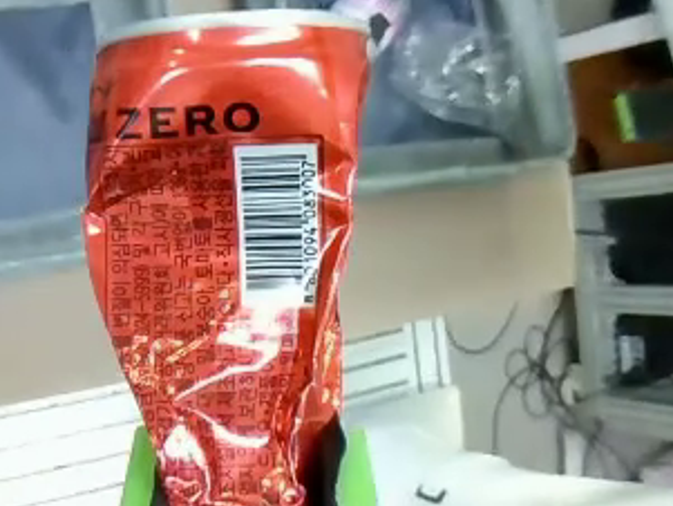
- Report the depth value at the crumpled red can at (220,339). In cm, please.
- 12.9 cm
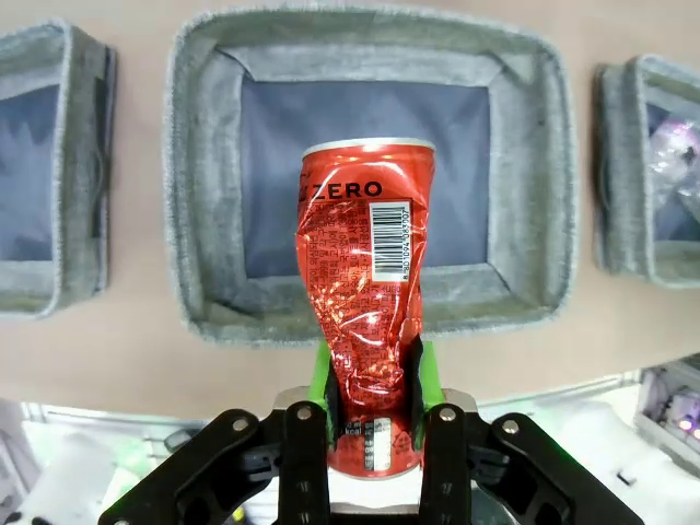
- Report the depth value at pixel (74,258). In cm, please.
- 23.7 cm
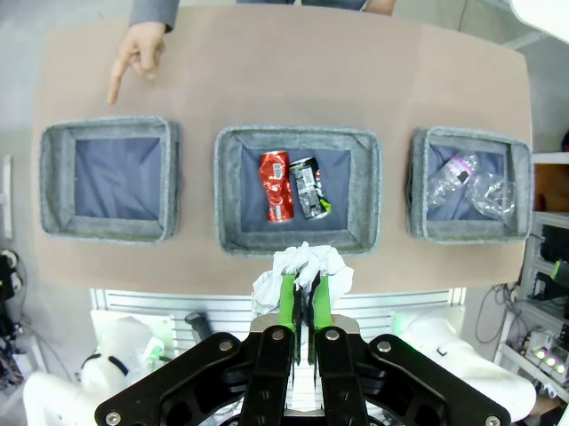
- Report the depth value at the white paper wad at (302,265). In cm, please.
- 15.0 cm
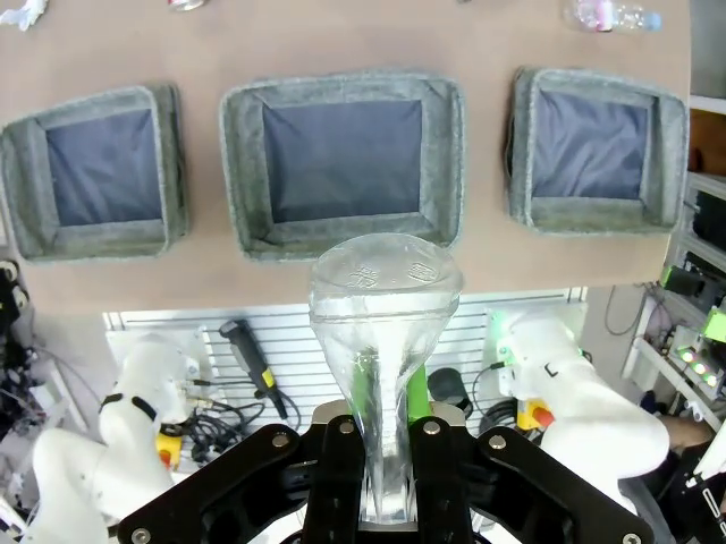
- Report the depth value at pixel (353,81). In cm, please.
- 47.9 cm
